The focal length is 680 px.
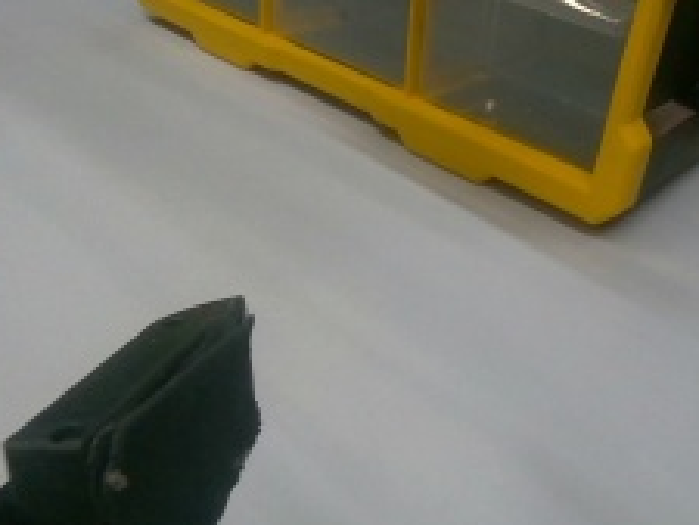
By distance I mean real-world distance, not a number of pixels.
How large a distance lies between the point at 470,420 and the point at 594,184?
0.134 meters

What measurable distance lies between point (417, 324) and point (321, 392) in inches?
1.93

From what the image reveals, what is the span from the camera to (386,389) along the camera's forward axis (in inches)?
8.90

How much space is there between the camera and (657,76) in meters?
0.269

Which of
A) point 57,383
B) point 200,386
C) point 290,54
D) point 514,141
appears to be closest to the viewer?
point 200,386

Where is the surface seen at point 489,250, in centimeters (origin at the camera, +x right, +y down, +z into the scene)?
(6.2, -0.6, 29.5)

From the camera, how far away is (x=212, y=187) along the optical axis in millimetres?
333

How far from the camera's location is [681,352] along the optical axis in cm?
24.0

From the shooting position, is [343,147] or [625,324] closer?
[625,324]

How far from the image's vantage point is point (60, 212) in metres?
0.311

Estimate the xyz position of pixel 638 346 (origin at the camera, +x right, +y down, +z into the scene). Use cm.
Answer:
(11.0, 3.2, 24.4)

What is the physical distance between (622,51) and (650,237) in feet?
0.299

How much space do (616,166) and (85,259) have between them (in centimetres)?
21.9

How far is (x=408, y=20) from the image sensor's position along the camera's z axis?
34.4cm

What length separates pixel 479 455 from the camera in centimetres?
20.3

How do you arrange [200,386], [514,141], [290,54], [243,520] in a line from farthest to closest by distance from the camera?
[290,54] > [514,141] > [243,520] > [200,386]

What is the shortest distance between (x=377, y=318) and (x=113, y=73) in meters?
0.274

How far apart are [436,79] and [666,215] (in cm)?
13.7

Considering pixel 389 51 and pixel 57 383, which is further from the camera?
pixel 389 51

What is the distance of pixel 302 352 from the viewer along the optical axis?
0.241 m

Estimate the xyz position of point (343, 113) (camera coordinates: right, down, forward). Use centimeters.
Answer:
(-0.2, -8.7, 40.6)

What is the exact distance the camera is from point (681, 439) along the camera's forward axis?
20.6cm
